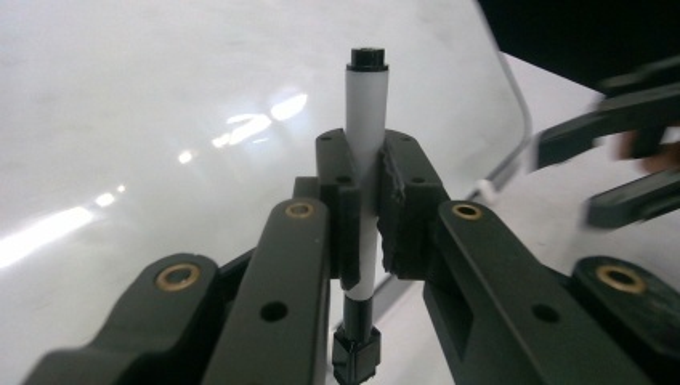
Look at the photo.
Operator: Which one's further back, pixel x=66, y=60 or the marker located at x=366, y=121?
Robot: Pixel x=66, y=60.
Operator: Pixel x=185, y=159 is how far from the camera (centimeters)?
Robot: 17 cm.
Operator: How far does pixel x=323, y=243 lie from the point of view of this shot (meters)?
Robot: 0.07 m.
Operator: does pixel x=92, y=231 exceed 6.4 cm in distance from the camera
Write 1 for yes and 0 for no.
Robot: 1
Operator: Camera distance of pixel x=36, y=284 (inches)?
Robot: 5 in.
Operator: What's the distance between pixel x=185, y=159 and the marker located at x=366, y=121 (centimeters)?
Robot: 11 cm.
